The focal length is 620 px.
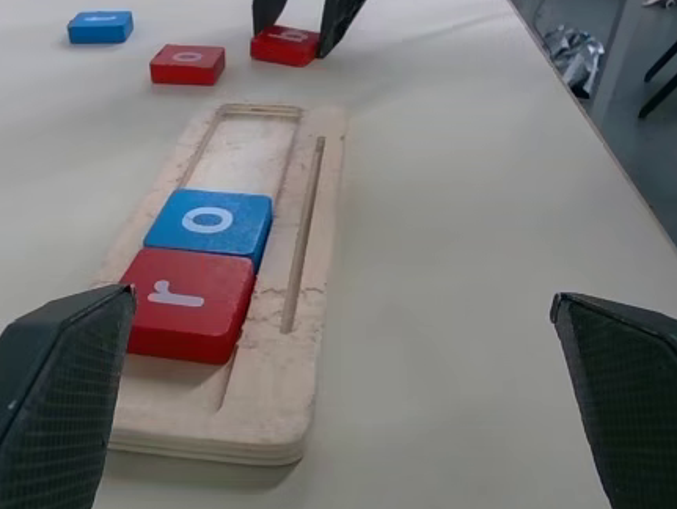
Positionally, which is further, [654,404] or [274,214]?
[274,214]

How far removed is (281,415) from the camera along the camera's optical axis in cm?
11.8

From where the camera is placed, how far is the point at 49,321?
0.072 meters

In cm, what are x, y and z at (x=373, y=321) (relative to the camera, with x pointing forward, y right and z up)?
(16.0, 0.9, -1.8)

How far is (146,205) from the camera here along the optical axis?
18.2cm

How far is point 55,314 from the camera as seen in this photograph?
74 millimetres

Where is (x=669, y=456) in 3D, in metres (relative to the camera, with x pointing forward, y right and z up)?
(0.073, 0.039, -0.024)

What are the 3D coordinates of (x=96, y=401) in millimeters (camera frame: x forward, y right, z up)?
(84, -34, -21)

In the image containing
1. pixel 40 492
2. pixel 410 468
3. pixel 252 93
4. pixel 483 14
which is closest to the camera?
pixel 40 492

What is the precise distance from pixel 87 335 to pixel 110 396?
0.075 feet

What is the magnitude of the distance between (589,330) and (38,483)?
7.7cm

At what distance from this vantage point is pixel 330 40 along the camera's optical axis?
307 mm

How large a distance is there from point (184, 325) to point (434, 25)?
0.298 m

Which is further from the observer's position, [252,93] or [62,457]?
[252,93]

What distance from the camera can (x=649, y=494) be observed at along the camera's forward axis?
77mm

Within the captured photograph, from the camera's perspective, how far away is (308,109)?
247mm

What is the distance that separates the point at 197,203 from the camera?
17.4 centimetres

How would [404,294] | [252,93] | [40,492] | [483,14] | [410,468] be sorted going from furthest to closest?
[483,14], [252,93], [404,294], [410,468], [40,492]

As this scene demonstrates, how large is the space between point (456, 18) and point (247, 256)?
291mm

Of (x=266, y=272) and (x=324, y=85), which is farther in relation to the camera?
(x=324, y=85)

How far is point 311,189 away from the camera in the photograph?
0.195m

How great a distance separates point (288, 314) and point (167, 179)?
7.8cm

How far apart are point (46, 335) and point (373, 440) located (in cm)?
8.0
